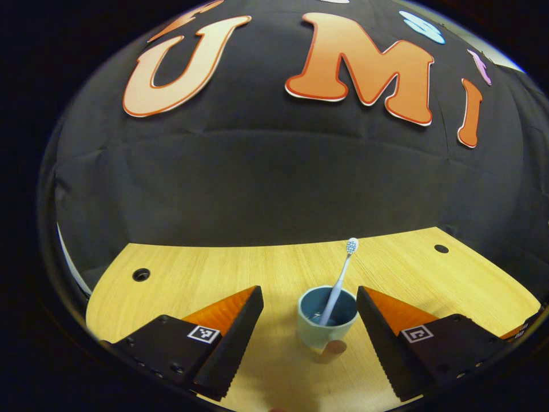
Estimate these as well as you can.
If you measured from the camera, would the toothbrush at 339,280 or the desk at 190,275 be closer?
the toothbrush
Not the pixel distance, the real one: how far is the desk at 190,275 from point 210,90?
0.442 metres
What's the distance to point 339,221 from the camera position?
0.467 metres
